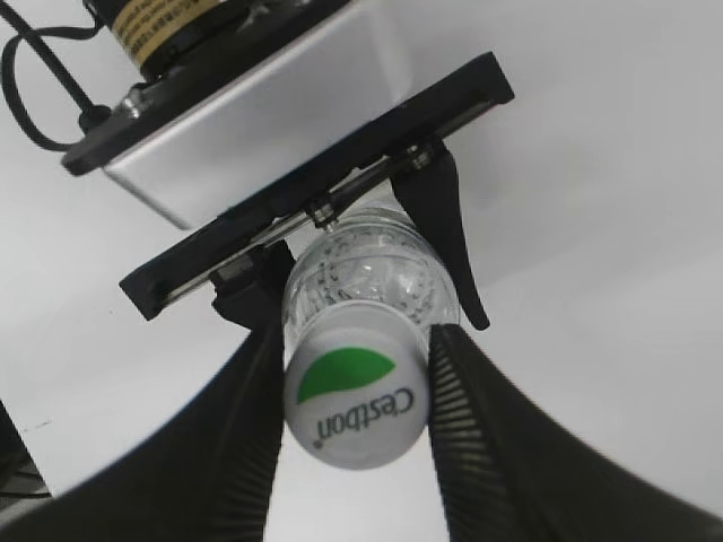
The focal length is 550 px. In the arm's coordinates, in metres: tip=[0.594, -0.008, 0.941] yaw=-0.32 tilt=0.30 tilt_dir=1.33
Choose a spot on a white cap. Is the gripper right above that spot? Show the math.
White cap: pixel (357, 392)
Going straight down, the gripper lands at: (358, 366)
Offset right in the image: about 0.000 m
Offset up in the image: about 0.000 m
Image right, in the arm's axes = (cos(yaw), sin(yaw)) = (cos(-0.32), sin(-0.32)) = (0.949, -0.315)
Image up, in the arm's axes = (-sin(yaw), cos(yaw)) = (0.315, 0.949)
Move = offset right * image right + offset up * image up = 0.000 * (0.949, -0.315) + 0.000 * (0.315, 0.949) = (0.000, 0.000) m
Target = tip + move = (0.594, -0.008) + (0.000, 0.000) = (0.594, -0.008) m
Length of the move = sqrt(0.000^2 + 0.000^2) = 0.000 m
Lined up (within 0.02 m)? 0.000 < 0.02, so yes
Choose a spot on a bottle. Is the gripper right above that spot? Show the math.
Bottle: pixel (369, 287)
Going straight down, the gripper lands at: (358, 366)
Offset right in the image: about 0.003 m
Offset up in the image: about 0.009 m
Image right, in the arm's axes = (cos(yaw), sin(yaw)) = (cos(-0.32), sin(-0.32)) = (0.949, -0.315)
Image up, in the arm's axes = (-sin(yaw), cos(yaw)) = (0.315, 0.949)
Move = offset right * image right + offset up * image up = 0.003 * (0.949, -0.315) + 0.009 * (0.315, 0.949) = (0.006, 0.008) m
Target = tip + move = (0.594, -0.008) + (0.006, 0.008) = (0.600, 0.000) m
Length of the move = sqrt(0.006^2 + 0.008^2) = 0.010 m
Lined up (within 0.02 m)? 0.010 < 0.02, so yes
